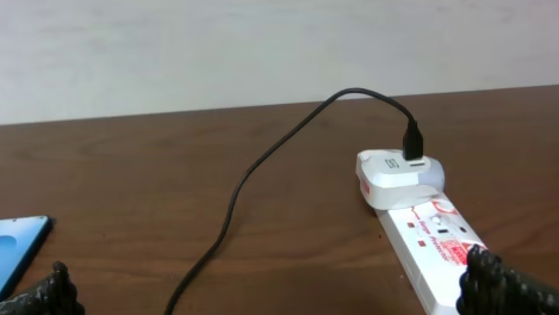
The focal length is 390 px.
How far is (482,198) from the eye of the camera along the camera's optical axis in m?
0.404

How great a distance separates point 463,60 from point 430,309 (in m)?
0.467

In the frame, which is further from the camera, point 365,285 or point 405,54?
point 405,54

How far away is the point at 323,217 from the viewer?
0.385m

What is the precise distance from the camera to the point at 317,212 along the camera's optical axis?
15.45 inches

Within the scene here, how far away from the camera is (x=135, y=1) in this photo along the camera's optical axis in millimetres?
535

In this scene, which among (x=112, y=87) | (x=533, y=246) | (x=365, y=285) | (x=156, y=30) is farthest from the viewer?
(x=112, y=87)

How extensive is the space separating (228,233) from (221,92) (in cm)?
30.3

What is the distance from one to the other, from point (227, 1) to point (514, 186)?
0.429 metres

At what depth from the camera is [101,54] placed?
56.5 cm

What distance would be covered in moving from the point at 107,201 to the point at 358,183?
0.279m

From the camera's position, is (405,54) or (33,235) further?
(405,54)

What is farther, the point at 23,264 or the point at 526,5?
the point at 526,5

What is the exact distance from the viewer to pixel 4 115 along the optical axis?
598mm

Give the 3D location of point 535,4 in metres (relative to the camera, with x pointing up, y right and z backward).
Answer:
(0.226, 0.377, -0.586)

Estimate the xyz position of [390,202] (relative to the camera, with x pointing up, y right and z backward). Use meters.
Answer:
(-0.040, 0.098, -0.347)

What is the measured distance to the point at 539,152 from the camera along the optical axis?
478 mm

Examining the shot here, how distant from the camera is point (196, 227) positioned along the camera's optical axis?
1.239 feet

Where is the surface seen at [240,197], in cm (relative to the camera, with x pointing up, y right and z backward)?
(-4.3, -4.3, -41.9)

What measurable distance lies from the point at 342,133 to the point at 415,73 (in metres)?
0.184

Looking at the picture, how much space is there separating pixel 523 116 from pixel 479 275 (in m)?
0.568

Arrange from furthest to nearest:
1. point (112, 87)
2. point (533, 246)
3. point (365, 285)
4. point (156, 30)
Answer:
point (112, 87) > point (156, 30) > point (533, 246) > point (365, 285)

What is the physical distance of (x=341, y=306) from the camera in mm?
295
